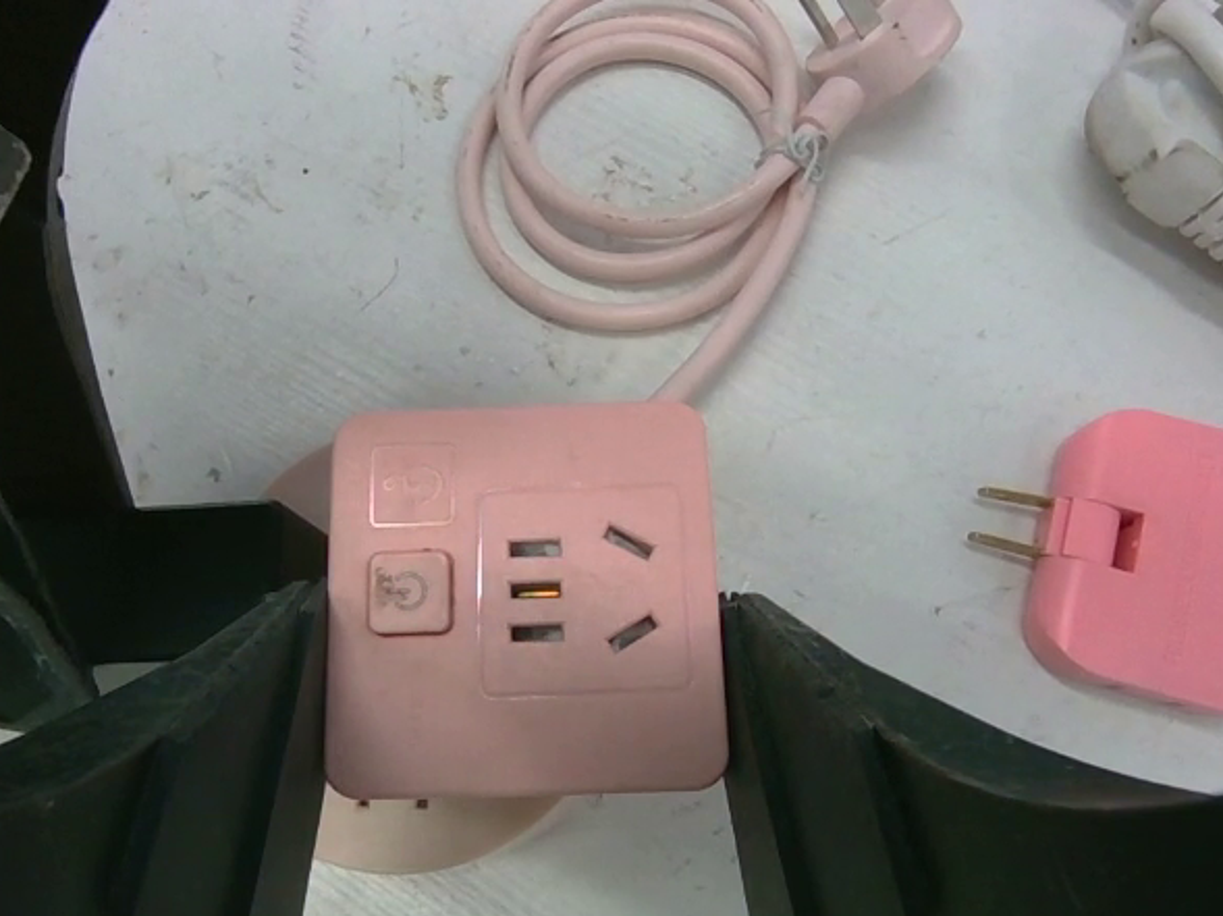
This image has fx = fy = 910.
- How wide is the pink adapter at (522, 680) from the gripper's point of view in inches?
- 2 inches.
